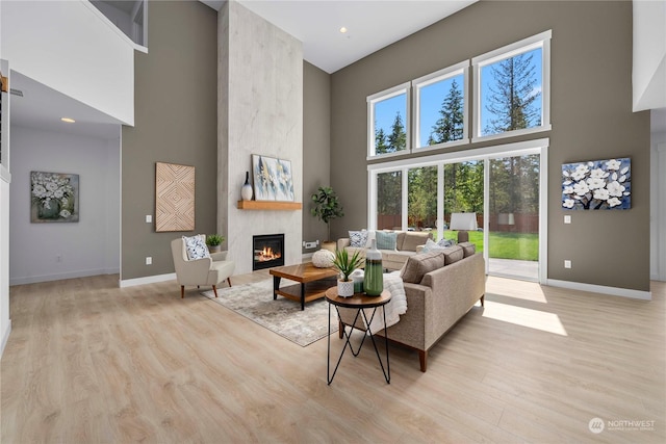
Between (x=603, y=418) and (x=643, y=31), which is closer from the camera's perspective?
(x=603, y=418)

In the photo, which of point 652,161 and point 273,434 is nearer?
point 273,434

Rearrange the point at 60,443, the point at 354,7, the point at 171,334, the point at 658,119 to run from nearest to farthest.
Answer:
1. the point at 60,443
2. the point at 171,334
3. the point at 658,119
4. the point at 354,7

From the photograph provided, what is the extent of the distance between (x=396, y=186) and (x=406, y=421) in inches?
220

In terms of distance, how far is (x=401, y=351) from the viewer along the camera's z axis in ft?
7.86

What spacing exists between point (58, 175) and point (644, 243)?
9273 mm

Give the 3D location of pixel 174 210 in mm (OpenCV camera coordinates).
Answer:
(-2863, -207, 5031)

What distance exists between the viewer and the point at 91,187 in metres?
5.37

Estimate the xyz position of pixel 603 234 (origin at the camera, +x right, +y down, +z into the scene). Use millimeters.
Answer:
(3957, 183, 4086)

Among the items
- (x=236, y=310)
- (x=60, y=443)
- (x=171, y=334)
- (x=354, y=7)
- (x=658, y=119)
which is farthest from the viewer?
(x=354, y=7)

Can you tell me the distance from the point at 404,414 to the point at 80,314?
3734mm

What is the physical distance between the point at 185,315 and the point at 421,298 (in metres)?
2.71

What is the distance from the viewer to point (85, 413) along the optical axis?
1.65 metres

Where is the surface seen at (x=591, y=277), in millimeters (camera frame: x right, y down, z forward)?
(3861, 824, 4164)

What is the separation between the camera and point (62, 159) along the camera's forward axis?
502 centimetres

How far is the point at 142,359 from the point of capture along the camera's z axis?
227 cm

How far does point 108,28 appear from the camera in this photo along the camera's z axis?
3992 mm

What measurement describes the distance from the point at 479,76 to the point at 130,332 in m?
6.75

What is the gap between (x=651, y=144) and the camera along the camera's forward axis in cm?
480

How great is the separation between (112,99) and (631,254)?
7722 mm

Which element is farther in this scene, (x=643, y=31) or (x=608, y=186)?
(x=608, y=186)

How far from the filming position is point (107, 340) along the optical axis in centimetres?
260

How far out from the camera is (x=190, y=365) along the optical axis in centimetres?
218
